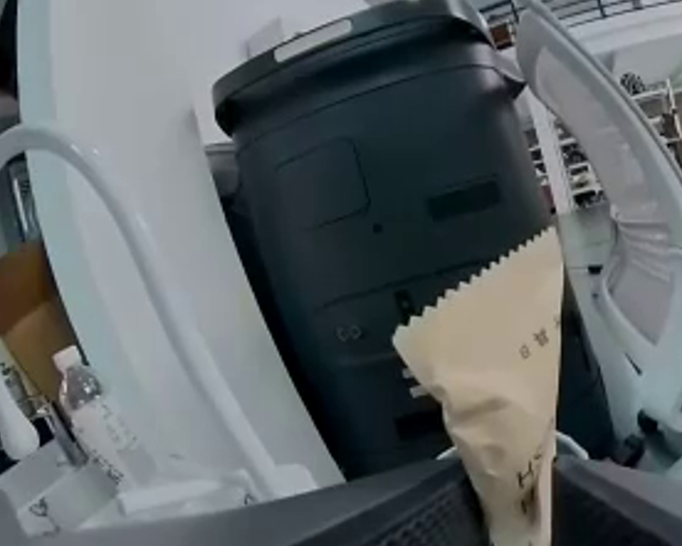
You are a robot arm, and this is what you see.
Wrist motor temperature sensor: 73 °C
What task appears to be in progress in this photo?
Handling a beige paper packet
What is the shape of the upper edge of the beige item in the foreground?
The upper edge is serrated, with a row of small zigzag teeth.
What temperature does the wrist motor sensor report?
73 °C
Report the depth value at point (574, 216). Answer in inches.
That's 134.9 inches.
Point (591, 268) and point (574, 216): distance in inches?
Straight line: 74.2 inches.
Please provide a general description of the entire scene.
A beige paper packet with dark printing is positioned between the dark gripper parts at the bottom of the view, in front of a large black bin-like object. A curved white surface and a clear plastic bottle are visible on the left, while a pale chair-like object stands on the right. Shelves holding assorted items appear in the background.
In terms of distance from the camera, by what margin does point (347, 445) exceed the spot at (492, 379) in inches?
That's about 26.2 inches.
